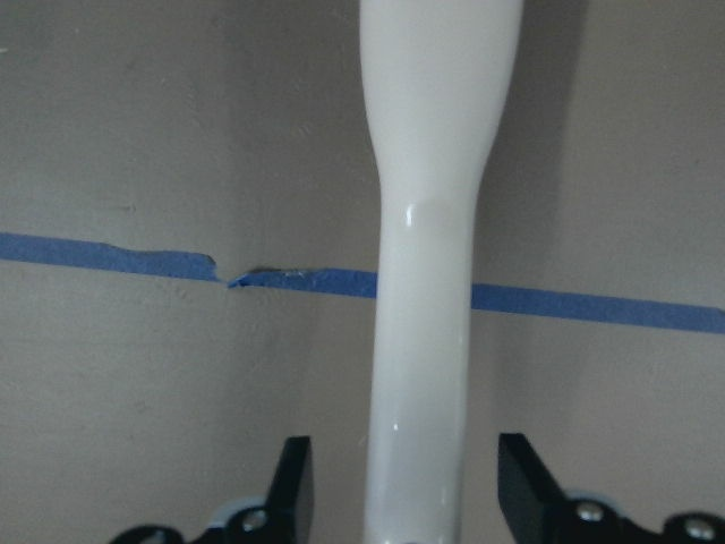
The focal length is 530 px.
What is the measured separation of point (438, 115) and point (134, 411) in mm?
161

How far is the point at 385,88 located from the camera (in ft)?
0.409

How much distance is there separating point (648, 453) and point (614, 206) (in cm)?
10.1

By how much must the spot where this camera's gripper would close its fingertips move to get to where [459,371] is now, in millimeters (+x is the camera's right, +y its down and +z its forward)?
(12, -33, -29)

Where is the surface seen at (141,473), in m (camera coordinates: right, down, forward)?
(-0.090, 0.080, 0.211)

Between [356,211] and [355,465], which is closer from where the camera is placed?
[356,211]

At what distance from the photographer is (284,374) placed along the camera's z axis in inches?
7.84

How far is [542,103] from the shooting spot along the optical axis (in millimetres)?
172

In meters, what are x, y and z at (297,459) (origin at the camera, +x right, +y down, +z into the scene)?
(-0.018, 0.049, 0.139)

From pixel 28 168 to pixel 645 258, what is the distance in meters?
0.217

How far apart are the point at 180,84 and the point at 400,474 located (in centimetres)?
13.8

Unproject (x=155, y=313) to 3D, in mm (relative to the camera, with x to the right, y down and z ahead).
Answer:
(-76, 14, 193)

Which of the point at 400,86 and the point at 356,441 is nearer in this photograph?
the point at 400,86

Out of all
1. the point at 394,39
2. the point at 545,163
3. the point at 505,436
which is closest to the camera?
the point at 394,39

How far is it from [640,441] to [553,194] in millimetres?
106

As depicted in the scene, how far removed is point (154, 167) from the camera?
17.9 centimetres

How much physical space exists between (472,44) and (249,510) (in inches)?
4.52

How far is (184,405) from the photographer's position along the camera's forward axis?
20.3 centimetres

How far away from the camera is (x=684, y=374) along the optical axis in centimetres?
19.8

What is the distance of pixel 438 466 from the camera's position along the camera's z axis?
0.128m

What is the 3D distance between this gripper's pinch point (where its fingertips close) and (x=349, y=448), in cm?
5.1

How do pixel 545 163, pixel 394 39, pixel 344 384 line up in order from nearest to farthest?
pixel 394 39 → pixel 545 163 → pixel 344 384

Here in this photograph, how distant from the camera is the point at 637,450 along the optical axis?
0.206m

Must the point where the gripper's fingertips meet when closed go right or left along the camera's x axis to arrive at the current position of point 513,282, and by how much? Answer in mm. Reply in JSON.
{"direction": "right", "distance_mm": 41}

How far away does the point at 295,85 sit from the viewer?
0.172 meters

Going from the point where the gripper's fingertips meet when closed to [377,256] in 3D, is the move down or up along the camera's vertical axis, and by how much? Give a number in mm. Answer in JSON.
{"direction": "up", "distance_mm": 64}

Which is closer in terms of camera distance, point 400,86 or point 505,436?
point 400,86
